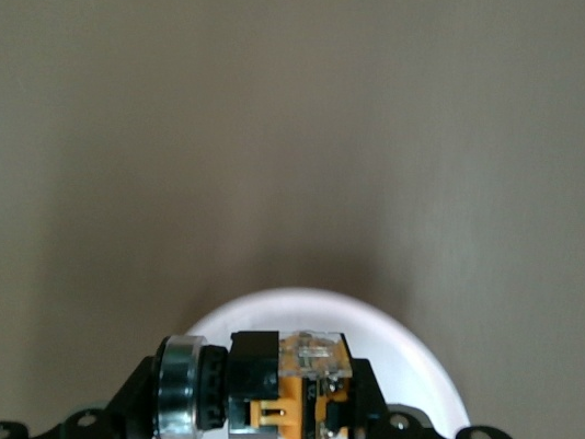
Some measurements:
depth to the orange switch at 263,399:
13cm.
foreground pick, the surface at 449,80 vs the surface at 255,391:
The surface at 255,391.
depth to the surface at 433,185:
24cm.
